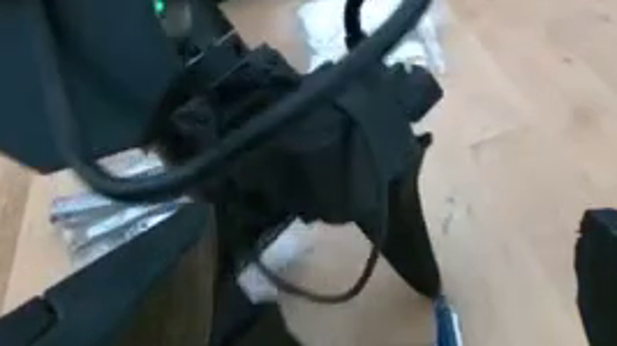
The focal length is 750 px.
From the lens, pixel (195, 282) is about 0.094 meters away.
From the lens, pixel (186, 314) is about 0.090 meters away.
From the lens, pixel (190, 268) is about 0.091 meters away.
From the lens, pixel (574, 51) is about 0.483 meters away.
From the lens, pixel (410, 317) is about 0.357 meters away.
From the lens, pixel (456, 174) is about 0.424 meters away.
